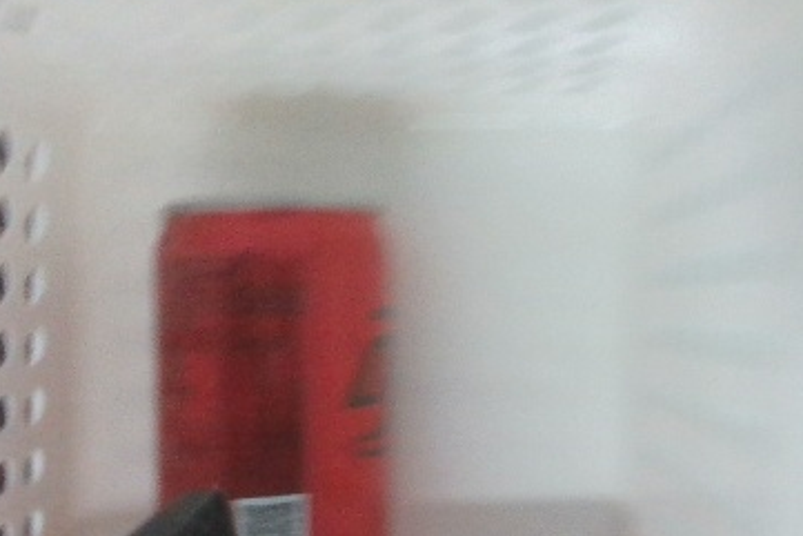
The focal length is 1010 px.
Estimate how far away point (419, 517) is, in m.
0.268
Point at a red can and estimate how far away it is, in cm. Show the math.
Pixel: (272, 319)
Edges: (161, 453), (385, 453)
Apparent span = 385 - 161 = 224 px
Actual span: about 4.8 cm
Depth = focal length * actual span / apparent span = 1010 * 4.8 / 224 = 21.6 cm
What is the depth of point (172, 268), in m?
0.220
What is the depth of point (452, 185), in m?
0.270
